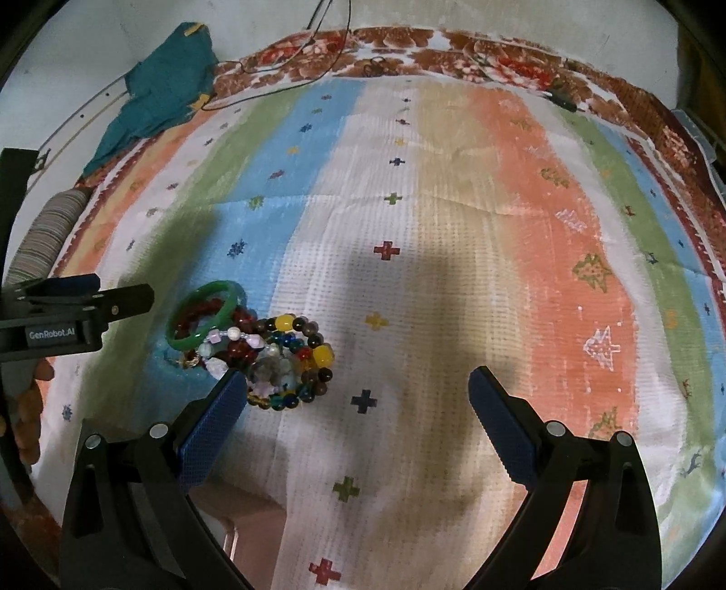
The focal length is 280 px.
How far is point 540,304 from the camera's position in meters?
0.185

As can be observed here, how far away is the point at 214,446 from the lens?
74 millimetres

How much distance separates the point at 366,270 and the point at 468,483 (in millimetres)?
167

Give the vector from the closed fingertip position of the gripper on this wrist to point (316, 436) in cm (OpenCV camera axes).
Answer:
(-3.0, 5.1, 2.9)

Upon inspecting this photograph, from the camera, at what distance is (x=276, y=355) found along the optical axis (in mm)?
188

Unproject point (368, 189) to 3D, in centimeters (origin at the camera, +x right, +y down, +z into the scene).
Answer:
(0.6, -10.4, 25.8)

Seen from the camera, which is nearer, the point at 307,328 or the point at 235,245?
the point at 307,328

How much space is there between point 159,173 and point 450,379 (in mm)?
535

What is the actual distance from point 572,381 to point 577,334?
0.038 metres

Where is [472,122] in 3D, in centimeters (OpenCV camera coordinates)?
(16.0, -25.4, 32.6)

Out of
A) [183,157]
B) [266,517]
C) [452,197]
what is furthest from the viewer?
[183,157]

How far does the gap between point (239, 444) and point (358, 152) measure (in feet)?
1.030

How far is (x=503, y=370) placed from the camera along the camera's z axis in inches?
6.51

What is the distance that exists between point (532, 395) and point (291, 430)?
0.161m

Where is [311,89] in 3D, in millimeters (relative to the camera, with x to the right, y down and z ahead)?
(-103, -423, 448)

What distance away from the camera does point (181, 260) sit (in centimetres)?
25.0

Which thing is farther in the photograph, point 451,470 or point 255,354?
point 255,354

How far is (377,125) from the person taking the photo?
333mm

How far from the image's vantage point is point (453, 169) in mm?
267

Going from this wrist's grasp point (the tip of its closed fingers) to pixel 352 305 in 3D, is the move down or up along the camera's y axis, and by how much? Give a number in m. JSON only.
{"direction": "up", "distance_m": 0.030}

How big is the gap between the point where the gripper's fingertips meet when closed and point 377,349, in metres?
0.055

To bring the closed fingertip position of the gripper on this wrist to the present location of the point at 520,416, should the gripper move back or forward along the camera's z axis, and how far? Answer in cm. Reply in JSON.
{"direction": "back", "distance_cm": 5.7}

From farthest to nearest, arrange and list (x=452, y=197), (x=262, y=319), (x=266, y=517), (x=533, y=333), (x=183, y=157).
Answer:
(x=183, y=157) → (x=452, y=197) → (x=262, y=319) → (x=533, y=333) → (x=266, y=517)

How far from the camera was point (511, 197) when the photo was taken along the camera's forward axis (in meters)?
0.239

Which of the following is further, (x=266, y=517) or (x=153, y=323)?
(x=153, y=323)

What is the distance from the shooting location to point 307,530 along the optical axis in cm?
12.3

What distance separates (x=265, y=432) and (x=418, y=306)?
138 mm
